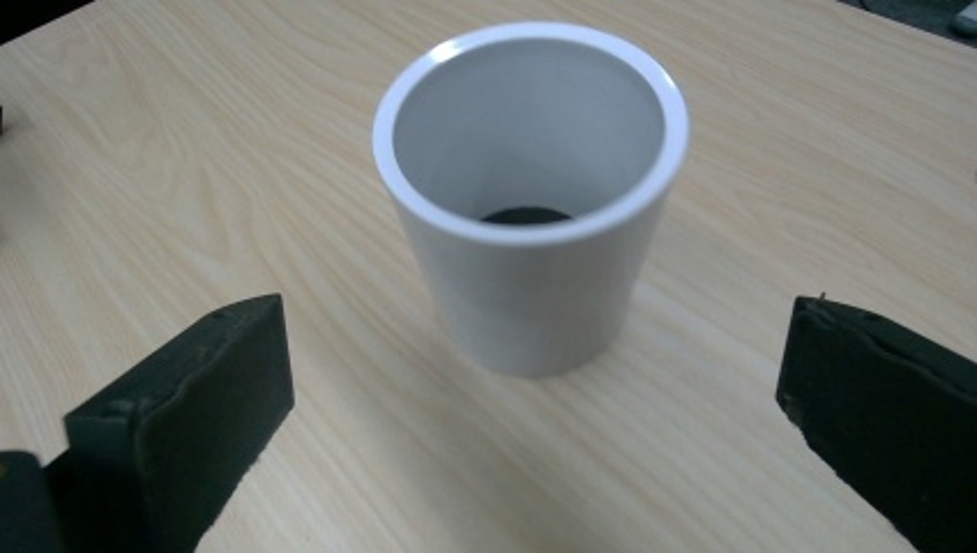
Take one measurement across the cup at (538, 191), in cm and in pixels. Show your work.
Real size ≈ 8.1 cm
Opposite edges: (413, 246), (690, 126)
Size in the image = √((690 − 413)² + (246 − 126)²) = 302 px
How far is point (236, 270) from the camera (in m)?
0.239
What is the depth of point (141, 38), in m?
0.351
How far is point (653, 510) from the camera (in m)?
0.171
